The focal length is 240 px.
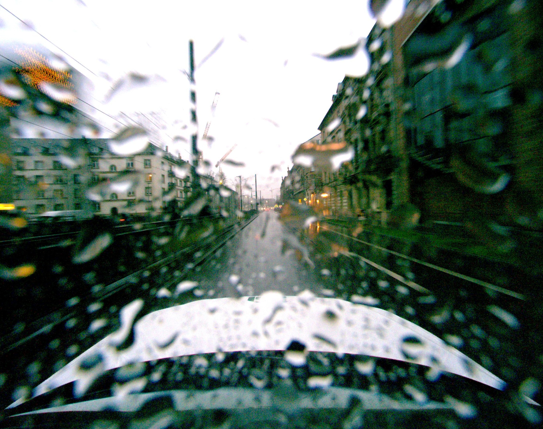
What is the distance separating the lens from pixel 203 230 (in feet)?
29.9

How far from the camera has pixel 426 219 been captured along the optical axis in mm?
17421

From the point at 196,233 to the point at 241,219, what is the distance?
45.5 feet

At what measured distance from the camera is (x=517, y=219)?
10085 millimetres

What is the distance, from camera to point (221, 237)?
11.6m

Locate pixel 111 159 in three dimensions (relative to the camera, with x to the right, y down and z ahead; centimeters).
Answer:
(-3604, -1226, 5161)

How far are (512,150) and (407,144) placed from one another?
6.06 m

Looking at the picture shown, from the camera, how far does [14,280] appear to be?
2243 millimetres

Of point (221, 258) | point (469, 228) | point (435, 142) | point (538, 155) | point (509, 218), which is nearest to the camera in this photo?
point (221, 258)

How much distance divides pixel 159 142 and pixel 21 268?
16.1 feet

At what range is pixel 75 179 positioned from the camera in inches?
126

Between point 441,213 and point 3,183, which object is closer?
point 441,213

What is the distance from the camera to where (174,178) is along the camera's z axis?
6302 centimetres

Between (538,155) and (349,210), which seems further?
(349,210)

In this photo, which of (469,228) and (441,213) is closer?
(469,228)

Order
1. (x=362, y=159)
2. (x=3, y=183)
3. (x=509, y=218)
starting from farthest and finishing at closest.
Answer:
(x=3, y=183), (x=362, y=159), (x=509, y=218)

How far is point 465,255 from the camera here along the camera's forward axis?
7.63 m

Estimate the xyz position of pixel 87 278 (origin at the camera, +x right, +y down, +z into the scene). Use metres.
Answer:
(-2.50, 0.85, 3.16)

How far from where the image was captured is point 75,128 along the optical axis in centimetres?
320

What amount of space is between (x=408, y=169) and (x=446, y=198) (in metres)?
3.30

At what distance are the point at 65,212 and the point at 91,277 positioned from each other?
0.95 m

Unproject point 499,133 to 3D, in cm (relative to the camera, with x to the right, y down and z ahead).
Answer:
(975, -345, 1040)

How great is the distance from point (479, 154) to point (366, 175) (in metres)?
10.4
